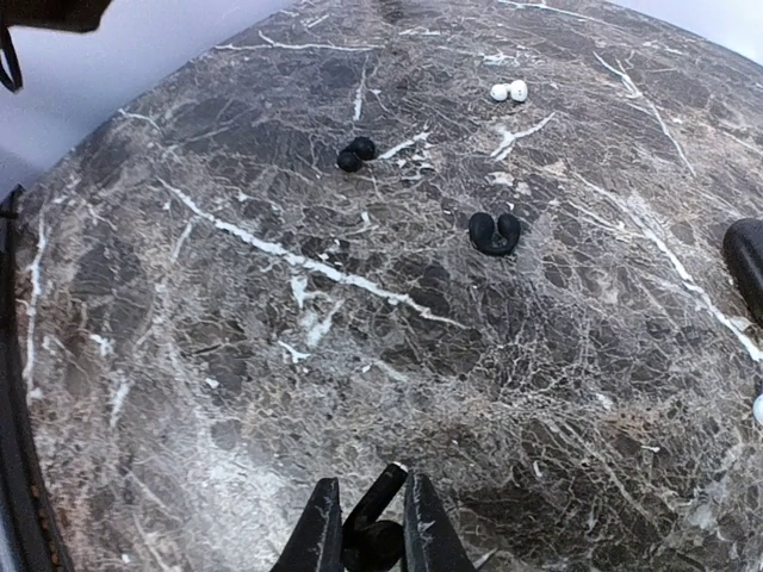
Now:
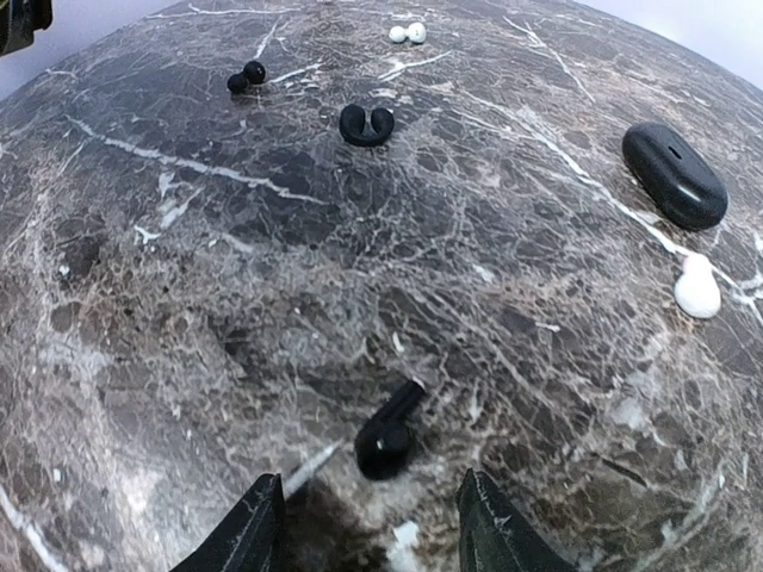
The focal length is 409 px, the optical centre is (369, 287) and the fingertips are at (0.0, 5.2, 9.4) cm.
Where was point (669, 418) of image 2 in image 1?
[731, 519]
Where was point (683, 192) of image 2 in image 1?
out of view
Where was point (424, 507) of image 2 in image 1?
out of view
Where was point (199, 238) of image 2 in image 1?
[352, 363]
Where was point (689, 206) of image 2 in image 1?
out of view
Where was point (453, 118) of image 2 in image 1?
[571, 214]
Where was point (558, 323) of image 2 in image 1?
[658, 444]
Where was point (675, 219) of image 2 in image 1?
[761, 324]
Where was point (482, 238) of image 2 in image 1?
[603, 365]
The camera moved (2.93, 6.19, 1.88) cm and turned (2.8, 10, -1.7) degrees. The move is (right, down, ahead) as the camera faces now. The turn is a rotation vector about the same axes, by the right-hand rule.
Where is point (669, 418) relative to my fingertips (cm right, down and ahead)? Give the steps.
Same point in image 1: (731, 519)
Lens distortion: too large to triangulate
Depth ≈ 10.2 cm
Right of the camera ≈ 9.6 cm
Down from the camera ≈ 4.2 cm
From the fingertips = (right, down, depth) − fingertips = (9.6, 4.2, 10.2) − (0.0, 5.2, 9.4) = (9.6, -1.0, 0.8) cm
If I closed now, would that point be between the fingertips? no
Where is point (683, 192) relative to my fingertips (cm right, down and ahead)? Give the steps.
Same point in image 1: out of view, so can't triangulate
Depth ≈ 13.8 cm
Right of the camera ≈ 13.6 cm
Down from the camera ≈ -4.1 cm
From the fingertips = (right, down, depth) − fingertips = (13.6, -4.1, 13.8) − (0.0, 5.2, 9.4) = (13.6, -9.3, 4.4) cm
If I closed now, would that point be between the fingertips? no
